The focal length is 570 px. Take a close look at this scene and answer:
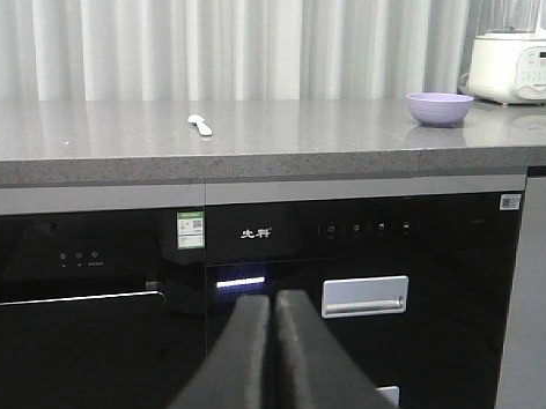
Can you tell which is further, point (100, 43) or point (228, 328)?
point (100, 43)

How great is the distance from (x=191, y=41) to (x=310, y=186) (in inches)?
26.82

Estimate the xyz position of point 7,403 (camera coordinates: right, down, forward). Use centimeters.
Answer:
(-44.3, 33.3, 97.2)

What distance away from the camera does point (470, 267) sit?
1.08 metres

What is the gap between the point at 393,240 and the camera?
1.03m

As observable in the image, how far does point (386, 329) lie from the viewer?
1089 mm

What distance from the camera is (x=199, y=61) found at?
1474mm

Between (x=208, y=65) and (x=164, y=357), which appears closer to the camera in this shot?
(x=164, y=357)

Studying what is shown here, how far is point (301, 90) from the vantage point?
5.077ft

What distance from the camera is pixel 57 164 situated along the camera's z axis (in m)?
0.87

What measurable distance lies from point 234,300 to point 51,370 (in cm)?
32.3

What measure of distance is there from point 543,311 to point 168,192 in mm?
761

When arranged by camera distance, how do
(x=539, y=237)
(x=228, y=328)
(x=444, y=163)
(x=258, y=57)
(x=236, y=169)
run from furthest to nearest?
(x=258, y=57) > (x=539, y=237) > (x=444, y=163) > (x=236, y=169) > (x=228, y=328)

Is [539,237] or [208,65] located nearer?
[539,237]

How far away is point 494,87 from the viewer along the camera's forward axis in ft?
4.82

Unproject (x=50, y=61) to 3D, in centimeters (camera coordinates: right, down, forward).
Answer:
(-55.7, -35.8, 142.9)

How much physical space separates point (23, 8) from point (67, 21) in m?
0.10

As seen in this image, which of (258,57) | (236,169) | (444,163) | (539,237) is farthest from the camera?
(258,57)

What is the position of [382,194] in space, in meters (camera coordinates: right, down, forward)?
(0.189, -0.017, 0.994)

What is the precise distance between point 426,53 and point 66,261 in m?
1.11

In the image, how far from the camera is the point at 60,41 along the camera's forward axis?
143.9 centimetres

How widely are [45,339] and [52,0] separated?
0.87 m

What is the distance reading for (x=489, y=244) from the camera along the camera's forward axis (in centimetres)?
107.0
